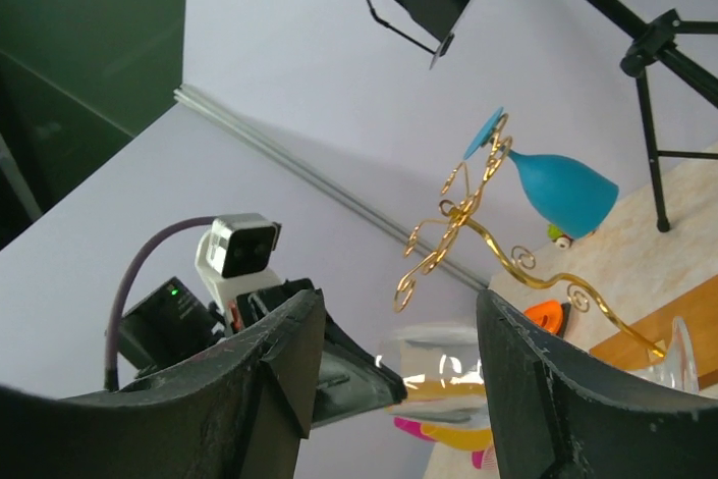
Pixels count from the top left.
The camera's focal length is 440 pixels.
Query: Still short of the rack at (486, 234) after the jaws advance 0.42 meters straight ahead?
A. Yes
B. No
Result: B
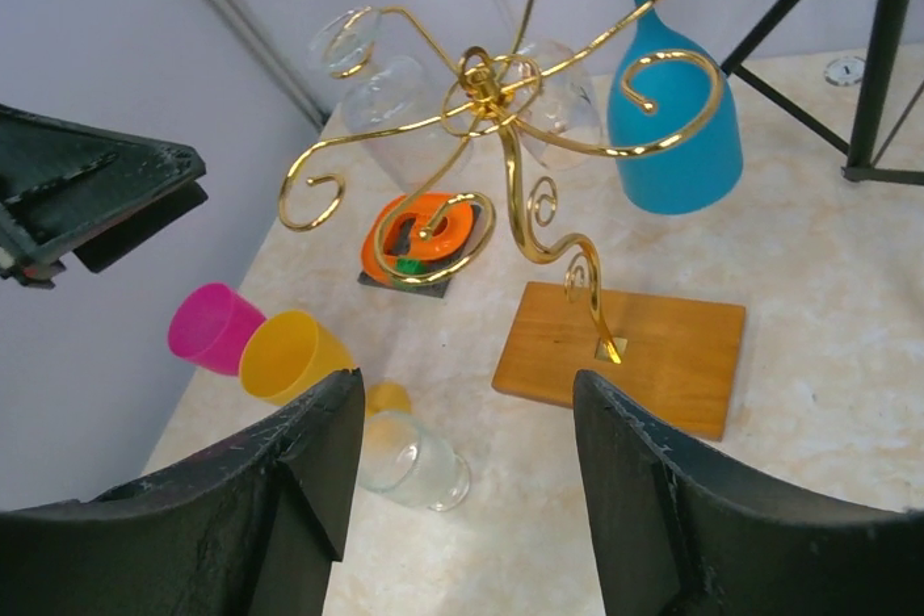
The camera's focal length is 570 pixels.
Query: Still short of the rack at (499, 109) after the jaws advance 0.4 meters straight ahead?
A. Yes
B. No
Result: B
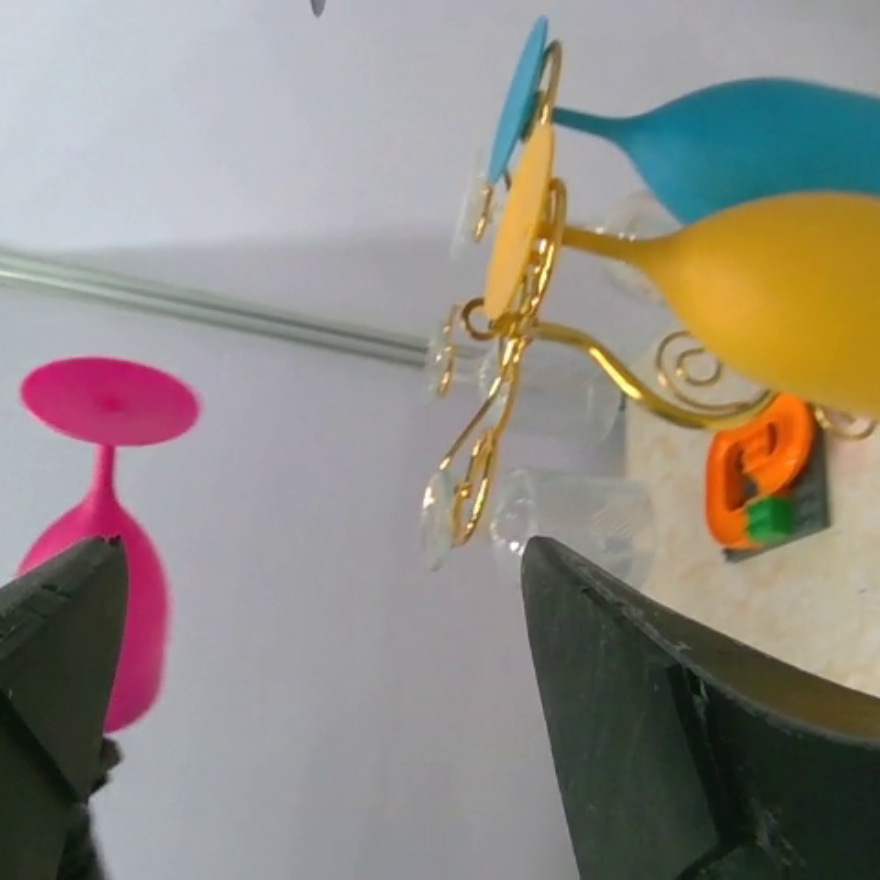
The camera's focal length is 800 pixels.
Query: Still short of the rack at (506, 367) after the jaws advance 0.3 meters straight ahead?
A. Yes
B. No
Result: B
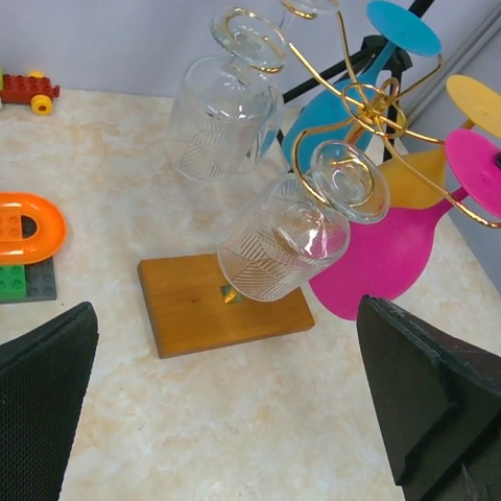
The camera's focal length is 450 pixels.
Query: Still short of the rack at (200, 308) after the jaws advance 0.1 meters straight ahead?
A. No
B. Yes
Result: B
